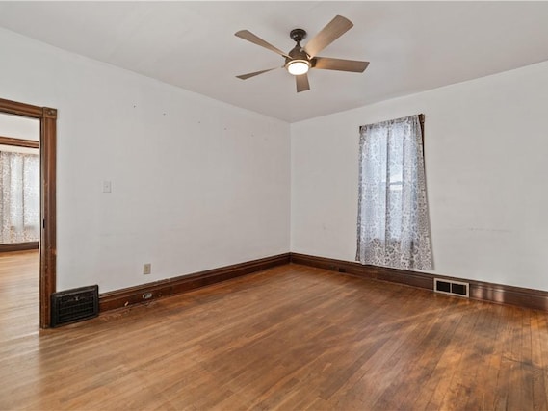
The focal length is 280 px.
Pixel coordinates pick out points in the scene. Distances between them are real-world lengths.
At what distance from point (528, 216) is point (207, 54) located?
3.97 metres

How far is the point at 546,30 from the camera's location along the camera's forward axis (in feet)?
8.27

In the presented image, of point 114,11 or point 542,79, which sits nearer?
point 114,11

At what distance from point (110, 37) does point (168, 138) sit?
1.27m

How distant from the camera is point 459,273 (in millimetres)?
3683

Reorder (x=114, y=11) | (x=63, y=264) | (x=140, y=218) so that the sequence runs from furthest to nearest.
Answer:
(x=140, y=218)
(x=63, y=264)
(x=114, y=11)

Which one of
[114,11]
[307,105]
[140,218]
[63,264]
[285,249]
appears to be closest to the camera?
[114,11]

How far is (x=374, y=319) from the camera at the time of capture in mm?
2970

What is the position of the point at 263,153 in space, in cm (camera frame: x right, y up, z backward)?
(-19, 93, -510)

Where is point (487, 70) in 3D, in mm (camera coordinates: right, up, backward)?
(2493, 1571, -3288)

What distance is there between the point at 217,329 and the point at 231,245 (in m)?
1.90

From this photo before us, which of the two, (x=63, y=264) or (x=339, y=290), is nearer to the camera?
(x=63, y=264)

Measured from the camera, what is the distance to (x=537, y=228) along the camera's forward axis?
3.17m

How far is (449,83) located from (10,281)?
22.0ft

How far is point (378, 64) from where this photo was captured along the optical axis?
314cm

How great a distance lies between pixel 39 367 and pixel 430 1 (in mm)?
3992

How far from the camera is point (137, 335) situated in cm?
261

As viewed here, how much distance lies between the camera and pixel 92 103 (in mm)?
3103

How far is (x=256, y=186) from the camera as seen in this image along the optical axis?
4.98 metres

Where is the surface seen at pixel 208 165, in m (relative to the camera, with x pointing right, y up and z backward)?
(-0.96, 0.60, -4.22)

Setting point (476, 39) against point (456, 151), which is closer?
point (476, 39)

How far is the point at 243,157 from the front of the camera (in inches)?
187

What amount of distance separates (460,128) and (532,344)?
99.2 inches
